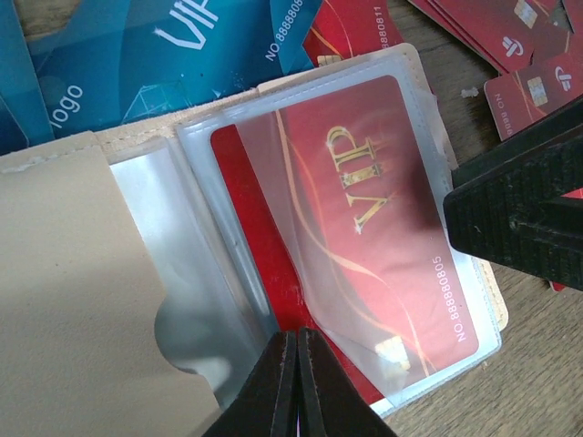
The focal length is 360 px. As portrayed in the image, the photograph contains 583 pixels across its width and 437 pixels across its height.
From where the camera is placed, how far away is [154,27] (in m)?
0.094

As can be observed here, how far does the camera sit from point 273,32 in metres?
0.105

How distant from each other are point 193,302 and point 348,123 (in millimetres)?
62

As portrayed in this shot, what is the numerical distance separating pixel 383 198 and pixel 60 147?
0.080 m

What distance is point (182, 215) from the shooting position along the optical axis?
88 millimetres

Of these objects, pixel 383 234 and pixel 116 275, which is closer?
pixel 116 275

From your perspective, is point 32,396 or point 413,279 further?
point 413,279

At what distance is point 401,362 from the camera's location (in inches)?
4.01

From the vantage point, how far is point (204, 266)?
89mm

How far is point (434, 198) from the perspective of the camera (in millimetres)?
104

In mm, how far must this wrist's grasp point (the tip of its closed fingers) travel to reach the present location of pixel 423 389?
41

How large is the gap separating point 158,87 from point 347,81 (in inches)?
2.00

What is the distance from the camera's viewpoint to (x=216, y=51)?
0.099m

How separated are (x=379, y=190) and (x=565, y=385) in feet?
0.386

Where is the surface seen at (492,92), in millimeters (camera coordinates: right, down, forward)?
(73, -48, 130)

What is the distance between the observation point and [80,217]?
7.8 cm

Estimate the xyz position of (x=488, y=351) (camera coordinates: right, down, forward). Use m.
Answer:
(0.060, 0.040, 0.109)

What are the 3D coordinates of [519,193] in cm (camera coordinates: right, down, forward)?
(4.9, -0.6, 7.7)

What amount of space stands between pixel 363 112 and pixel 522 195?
0.147 ft

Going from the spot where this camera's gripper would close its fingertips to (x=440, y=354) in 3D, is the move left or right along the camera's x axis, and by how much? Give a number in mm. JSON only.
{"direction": "right", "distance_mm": 42}

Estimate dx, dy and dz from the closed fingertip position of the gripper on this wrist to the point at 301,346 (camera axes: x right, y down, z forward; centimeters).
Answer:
(0.1, -0.7, -1.5)

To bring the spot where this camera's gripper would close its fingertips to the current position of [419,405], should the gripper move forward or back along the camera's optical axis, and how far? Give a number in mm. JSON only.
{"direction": "forward", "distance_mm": 22}

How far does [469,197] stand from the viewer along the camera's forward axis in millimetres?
83

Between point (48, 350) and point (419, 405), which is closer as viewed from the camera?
point (48, 350)
